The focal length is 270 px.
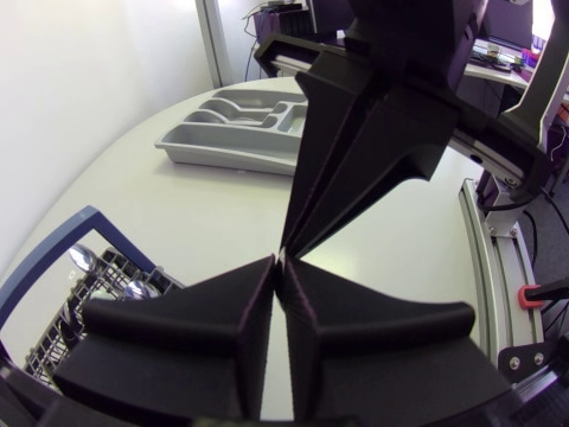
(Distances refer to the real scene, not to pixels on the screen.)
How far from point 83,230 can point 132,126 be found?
0.801 m

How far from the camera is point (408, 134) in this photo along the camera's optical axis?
0.279 feet

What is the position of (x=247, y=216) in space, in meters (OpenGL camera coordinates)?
(-0.057, -0.005, -0.411)

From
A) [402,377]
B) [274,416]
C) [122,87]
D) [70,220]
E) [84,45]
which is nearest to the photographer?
[402,377]

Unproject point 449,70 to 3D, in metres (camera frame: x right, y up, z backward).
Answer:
(0.065, 0.054, -0.079)

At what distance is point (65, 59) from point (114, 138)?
309mm

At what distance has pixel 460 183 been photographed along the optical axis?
0.405m

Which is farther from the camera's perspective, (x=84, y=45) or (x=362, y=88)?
(x=84, y=45)

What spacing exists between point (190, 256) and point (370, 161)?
332 millimetres

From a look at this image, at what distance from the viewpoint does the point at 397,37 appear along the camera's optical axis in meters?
0.081

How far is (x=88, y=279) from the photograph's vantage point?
204 mm

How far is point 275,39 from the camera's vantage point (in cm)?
13.2

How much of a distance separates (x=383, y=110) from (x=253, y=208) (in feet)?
1.135

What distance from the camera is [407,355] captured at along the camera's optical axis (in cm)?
3.8

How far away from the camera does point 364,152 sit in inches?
3.73

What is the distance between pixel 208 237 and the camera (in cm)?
39.1

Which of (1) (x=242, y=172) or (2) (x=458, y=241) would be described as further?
(1) (x=242, y=172)

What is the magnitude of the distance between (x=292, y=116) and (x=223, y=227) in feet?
1.000

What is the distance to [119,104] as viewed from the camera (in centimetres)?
68.8

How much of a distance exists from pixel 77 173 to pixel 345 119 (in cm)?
78.2

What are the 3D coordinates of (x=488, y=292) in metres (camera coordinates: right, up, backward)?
(0.241, -0.098, -0.241)

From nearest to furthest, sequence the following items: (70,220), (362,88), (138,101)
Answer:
(362,88) → (70,220) → (138,101)

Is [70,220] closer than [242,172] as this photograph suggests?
Yes
